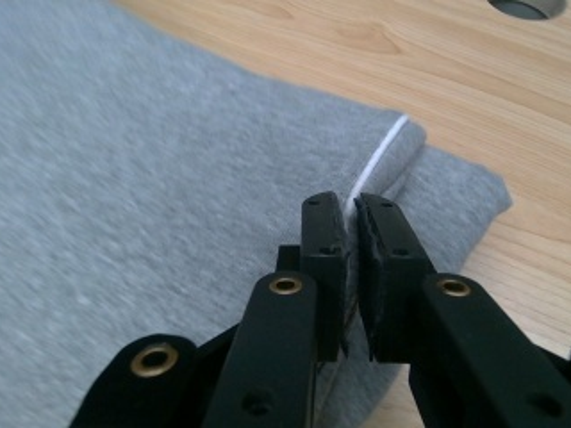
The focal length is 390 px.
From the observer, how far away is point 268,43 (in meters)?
0.215

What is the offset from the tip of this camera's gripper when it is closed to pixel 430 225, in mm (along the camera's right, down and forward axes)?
(31, -3, 14)

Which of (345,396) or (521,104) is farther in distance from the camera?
(521,104)

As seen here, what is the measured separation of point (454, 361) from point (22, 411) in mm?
104

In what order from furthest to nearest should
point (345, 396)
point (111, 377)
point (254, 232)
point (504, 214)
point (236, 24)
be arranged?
point (236, 24) > point (504, 214) > point (254, 232) > point (345, 396) > point (111, 377)

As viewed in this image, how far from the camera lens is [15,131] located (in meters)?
0.164

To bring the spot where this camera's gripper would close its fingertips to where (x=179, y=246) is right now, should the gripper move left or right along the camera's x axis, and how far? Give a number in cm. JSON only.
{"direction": "left", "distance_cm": 5.0}

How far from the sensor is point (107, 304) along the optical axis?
0.372ft

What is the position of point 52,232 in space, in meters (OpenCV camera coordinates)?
(-0.076, 0.006, 0.132)

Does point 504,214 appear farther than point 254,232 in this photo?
Yes

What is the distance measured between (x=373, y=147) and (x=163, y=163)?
75mm

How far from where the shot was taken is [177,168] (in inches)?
5.49

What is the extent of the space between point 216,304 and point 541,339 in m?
0.112

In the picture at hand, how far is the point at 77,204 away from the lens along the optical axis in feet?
0.463

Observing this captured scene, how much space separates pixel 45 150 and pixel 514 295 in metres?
0.187

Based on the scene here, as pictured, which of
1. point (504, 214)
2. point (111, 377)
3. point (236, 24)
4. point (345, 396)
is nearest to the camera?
point (111, 377)

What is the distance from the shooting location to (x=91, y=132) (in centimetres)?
15.7

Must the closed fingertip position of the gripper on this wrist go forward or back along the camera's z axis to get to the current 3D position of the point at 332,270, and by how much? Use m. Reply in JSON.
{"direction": "back", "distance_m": 0.035}

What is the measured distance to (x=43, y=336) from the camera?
0.351ft

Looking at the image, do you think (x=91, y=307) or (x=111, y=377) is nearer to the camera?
(x=111, y=377)

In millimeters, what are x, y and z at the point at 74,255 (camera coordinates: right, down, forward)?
(-65, 13, 126)

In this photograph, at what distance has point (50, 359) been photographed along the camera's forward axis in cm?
10.4

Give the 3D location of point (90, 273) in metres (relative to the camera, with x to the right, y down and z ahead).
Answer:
(-0.058, 0.018, 0.121)

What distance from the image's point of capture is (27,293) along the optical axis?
116 mm

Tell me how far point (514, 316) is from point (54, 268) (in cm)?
15.4

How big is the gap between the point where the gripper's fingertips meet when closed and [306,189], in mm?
20
